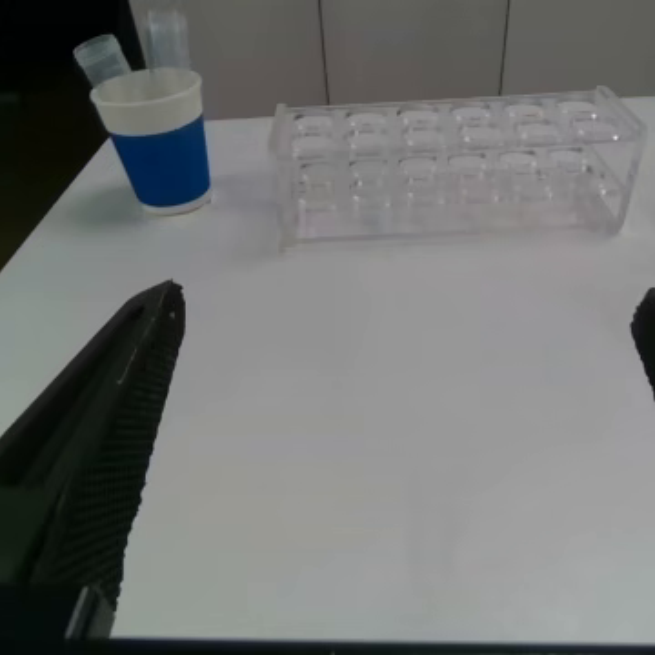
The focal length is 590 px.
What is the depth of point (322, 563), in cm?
23.9
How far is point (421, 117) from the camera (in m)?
0.407
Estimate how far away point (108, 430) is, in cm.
8.4
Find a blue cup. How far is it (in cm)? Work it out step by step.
Pixel: (148, 139)
Endpoints: (144, 71), (157, 214)
Apparent span = √((157 - 144)² + (214 - 71)²) = 144 px
Actual span ≈ 10.6 cm
Depth = focal length × actual span / apparent span = 590 × 10.6 / 144 = 43.4 cm
